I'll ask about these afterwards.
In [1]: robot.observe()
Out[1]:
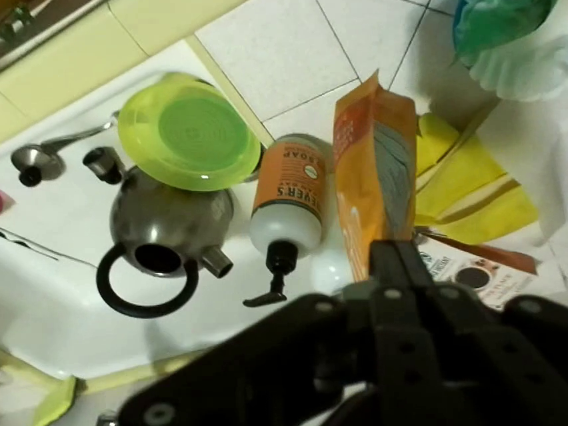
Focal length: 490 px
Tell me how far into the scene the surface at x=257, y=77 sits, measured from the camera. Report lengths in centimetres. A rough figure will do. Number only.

46

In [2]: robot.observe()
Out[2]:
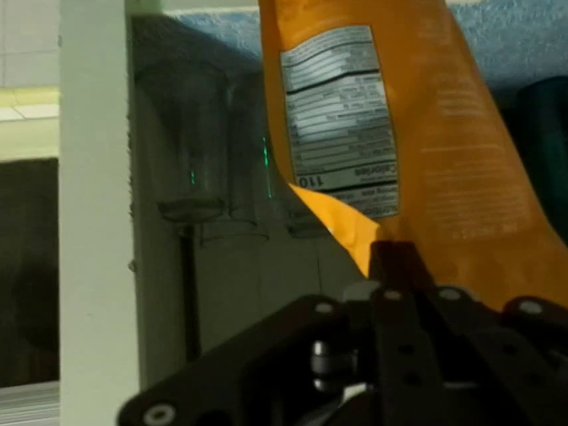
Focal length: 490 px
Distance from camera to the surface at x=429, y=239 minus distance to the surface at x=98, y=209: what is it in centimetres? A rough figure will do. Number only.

-14

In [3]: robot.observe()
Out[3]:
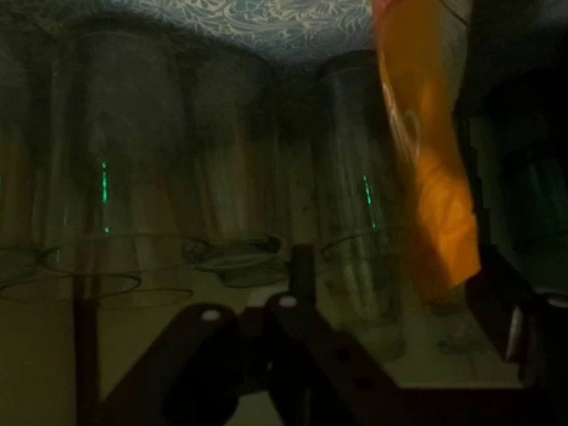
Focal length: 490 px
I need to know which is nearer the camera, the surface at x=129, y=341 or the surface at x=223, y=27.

surface at x=223, y=27

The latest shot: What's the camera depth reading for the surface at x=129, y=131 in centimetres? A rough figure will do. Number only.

27

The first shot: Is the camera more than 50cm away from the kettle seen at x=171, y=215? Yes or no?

yes

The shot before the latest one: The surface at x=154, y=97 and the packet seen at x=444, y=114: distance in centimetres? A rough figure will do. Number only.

34

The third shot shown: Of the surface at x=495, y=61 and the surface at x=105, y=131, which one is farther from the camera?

surface at x=495, y=61

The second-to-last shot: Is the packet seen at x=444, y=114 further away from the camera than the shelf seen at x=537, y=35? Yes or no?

no

